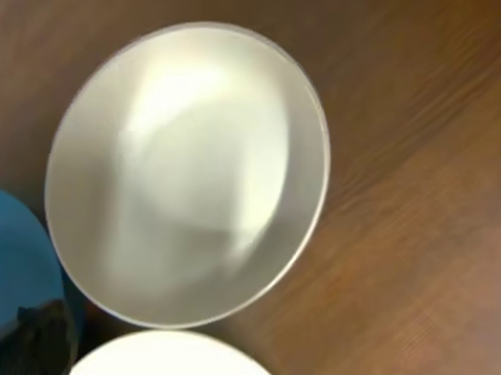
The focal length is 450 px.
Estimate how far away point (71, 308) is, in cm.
32.4
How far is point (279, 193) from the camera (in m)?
0.317
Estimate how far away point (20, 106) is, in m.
0.398
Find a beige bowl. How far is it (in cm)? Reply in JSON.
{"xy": [186, 173], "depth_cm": 34.0}
